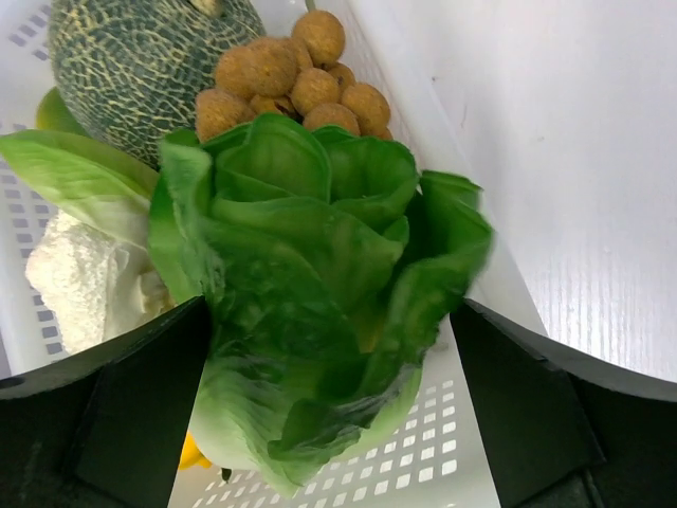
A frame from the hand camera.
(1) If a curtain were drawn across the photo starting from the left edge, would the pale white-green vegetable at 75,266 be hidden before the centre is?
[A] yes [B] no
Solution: A
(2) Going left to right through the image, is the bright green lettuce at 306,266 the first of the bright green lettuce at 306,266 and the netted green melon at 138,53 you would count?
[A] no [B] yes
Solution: A
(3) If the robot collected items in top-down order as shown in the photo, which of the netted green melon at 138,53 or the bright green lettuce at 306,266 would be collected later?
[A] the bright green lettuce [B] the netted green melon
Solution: A
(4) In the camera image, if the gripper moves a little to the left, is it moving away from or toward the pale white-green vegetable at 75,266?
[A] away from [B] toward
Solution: B
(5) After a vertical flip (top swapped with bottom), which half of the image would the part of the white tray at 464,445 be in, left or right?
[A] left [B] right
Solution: B
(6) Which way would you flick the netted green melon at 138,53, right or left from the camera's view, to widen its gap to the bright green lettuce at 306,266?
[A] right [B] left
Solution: B
